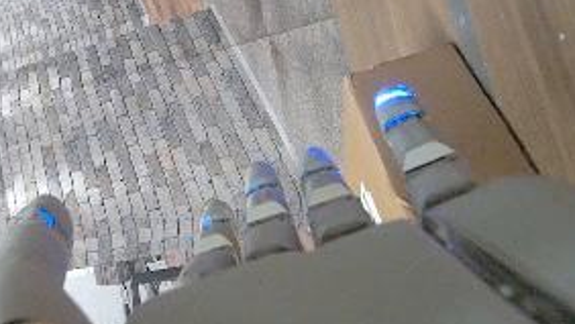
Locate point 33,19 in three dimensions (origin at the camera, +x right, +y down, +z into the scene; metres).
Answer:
(-0.352, -0.186, 0.562)

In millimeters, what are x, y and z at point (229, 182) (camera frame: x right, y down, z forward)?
(-76, 24, 584)

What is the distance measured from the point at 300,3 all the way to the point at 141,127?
9.61 inches

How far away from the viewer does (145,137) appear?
22.64 inches

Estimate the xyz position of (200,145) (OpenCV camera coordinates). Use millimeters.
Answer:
(-113, -19, 581)

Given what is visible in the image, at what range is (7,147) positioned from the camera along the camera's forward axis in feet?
1.851

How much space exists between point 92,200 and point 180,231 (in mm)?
127

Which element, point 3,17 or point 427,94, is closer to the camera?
point 427,94

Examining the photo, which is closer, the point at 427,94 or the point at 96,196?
the point at 427,94

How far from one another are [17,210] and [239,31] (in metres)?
0.384

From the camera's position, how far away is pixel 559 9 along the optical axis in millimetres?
209

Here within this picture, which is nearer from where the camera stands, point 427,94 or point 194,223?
point 427,94

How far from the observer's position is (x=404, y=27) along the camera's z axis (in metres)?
0.366

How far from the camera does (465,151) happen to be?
0.261m

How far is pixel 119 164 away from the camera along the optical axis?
1.886 feet

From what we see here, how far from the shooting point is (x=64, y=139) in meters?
0.569

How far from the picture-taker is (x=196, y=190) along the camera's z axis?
1.913 ft

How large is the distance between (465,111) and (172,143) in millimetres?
385

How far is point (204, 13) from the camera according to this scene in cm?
57.0

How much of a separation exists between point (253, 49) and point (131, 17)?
0.549 feet

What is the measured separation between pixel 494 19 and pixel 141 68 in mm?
427
